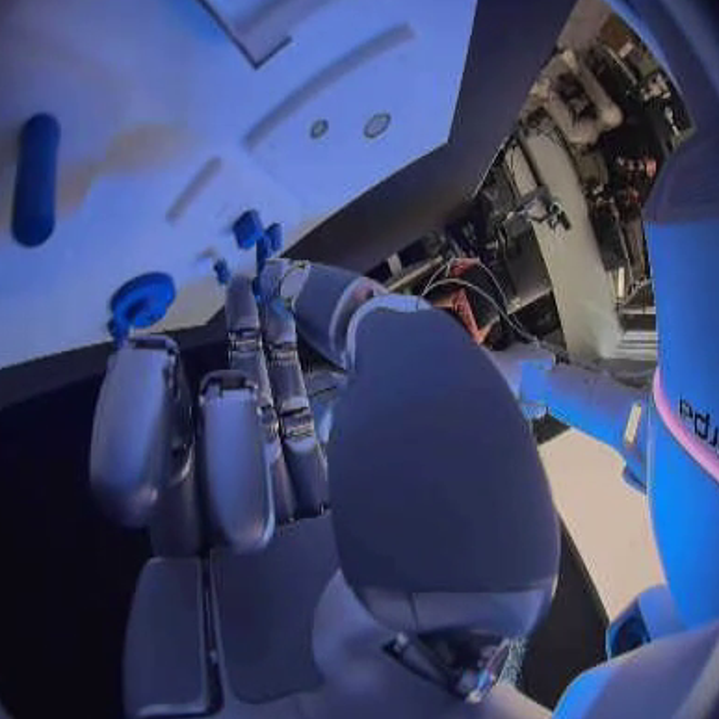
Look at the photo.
Distance of the spot at (469, 316) from the lens? Answer: 1.450 m.
Depth to the spot at (296, 173), please. Answer: 0.168 m.
please estimate depth for the spot at (156, 125) Answer: 0.073 m.
which is deeper the spot at (333, 199) or the spot at (446, 209) Answer: The spot at (446, 209).
Estimate how far from the lens the spot at (365, 181) is. Answer: 0.238 m.
Measure how far the spot at (511, 255) and the spot at (446, 209) are from each other. Answer: 1.116 m.
Estimate depth: the spot at (511, 255). Answer: 1.319 m.
